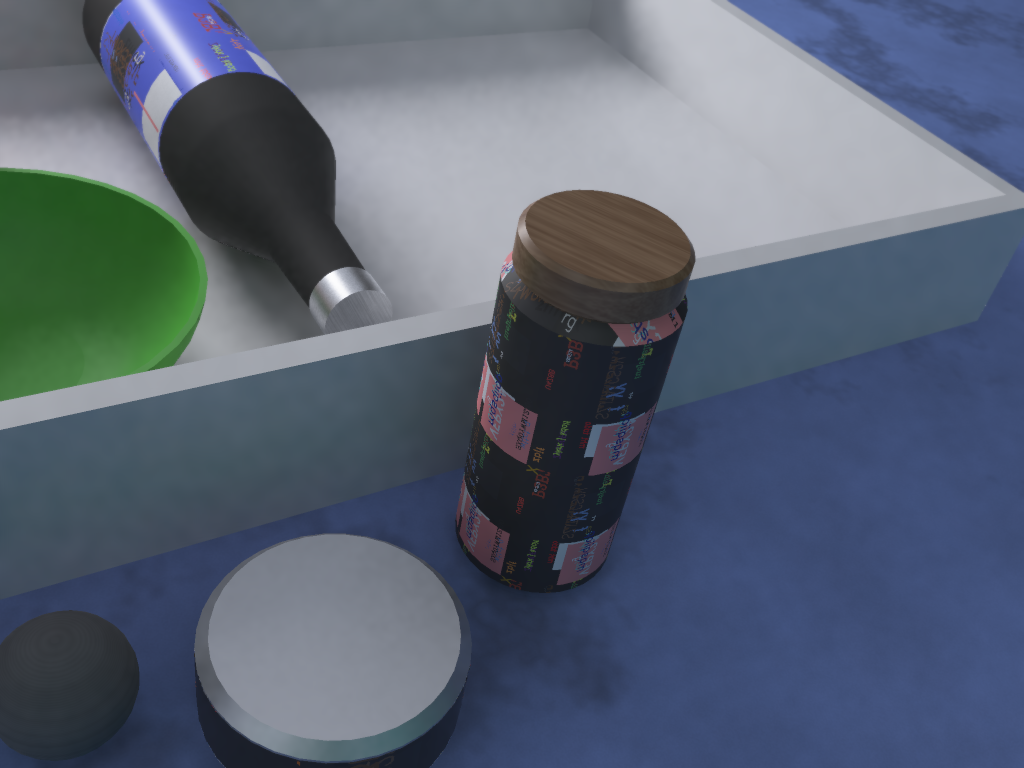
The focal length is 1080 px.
The camera's distance to the ball near (65, 685) comes out to 29.9cm.
The can near (331, 658) sits 32.4cm from the camera.
Between the jar near (570, 385) and the spot at pixel (349, 288), the one that lies farther from the camera is the spot at pixel (349, 288).
